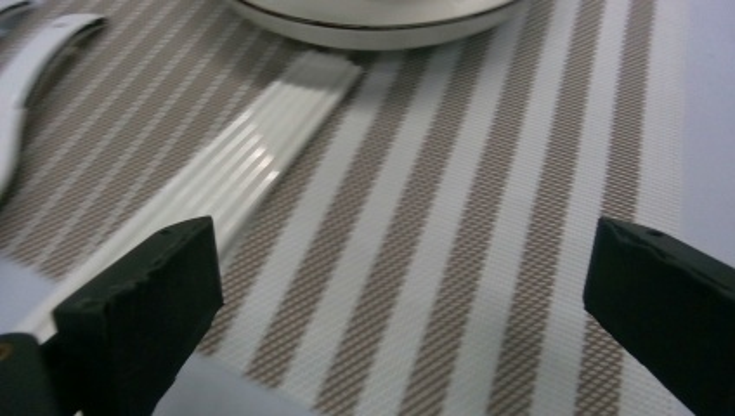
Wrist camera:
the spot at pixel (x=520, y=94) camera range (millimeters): 158
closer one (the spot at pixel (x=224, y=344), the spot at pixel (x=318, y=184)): spot at pixel (x=224, y=344)
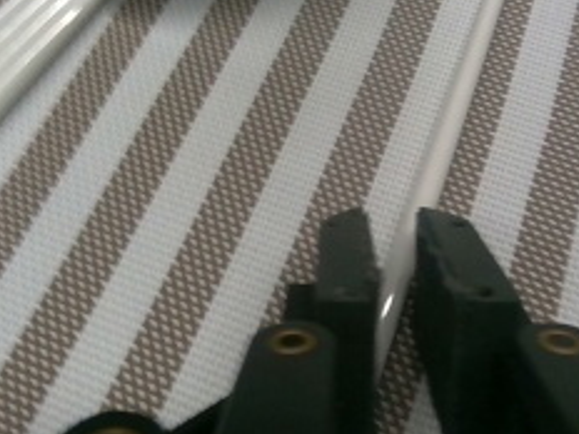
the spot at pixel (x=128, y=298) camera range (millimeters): 117
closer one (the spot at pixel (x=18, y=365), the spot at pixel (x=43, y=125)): spot at pixel (x=18, y=365)
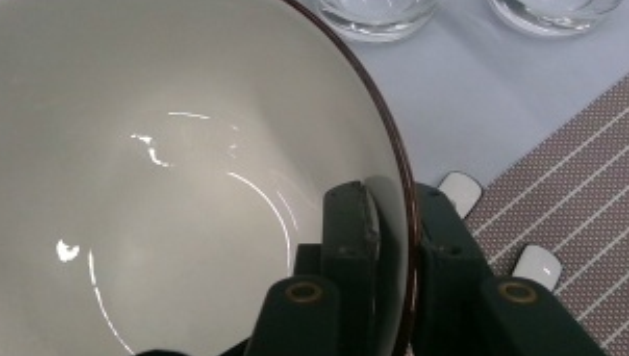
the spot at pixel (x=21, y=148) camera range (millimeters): 141
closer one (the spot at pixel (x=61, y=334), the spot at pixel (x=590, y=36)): spot at pixel (x=61, y=334)
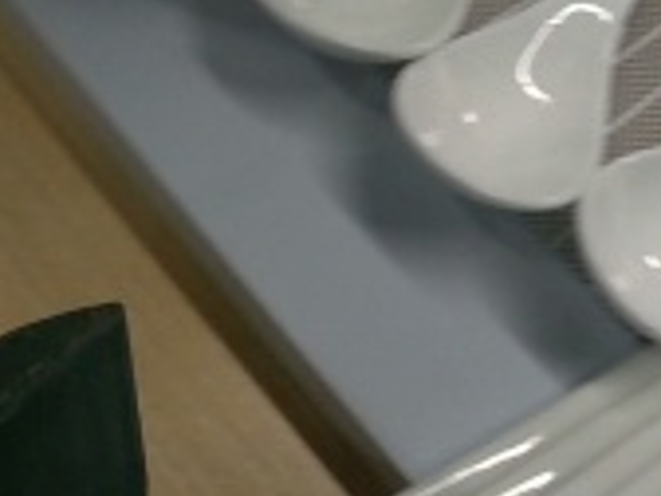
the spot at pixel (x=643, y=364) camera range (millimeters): 166
